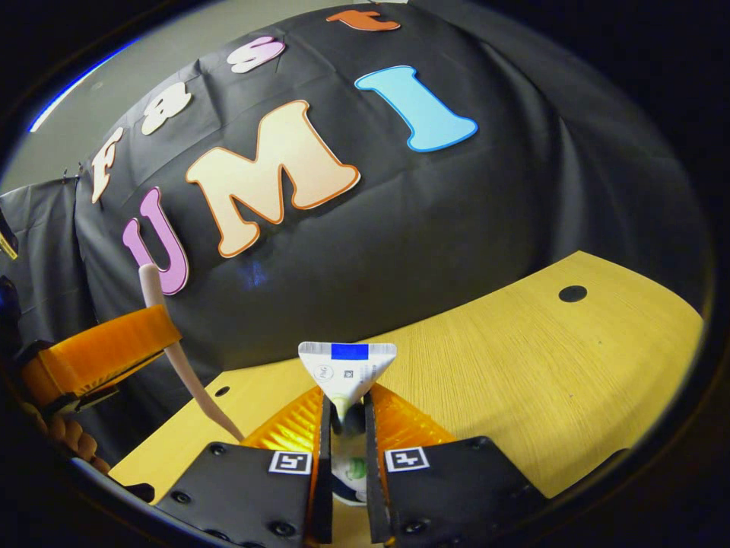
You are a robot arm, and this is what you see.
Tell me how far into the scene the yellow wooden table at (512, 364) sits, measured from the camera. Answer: approx. 9.9 in
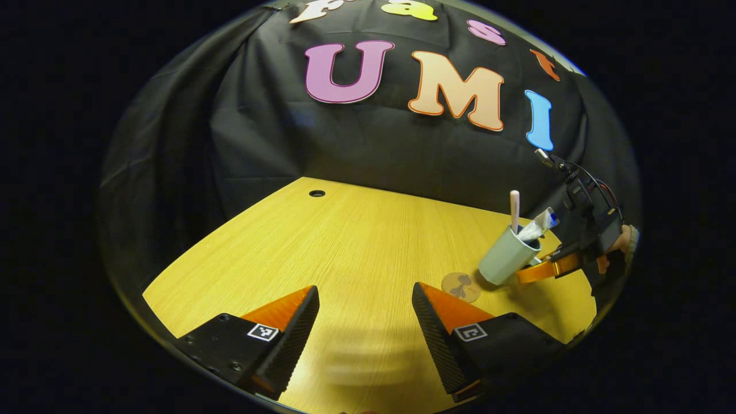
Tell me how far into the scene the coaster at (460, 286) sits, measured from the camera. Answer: approx. 11.6 in
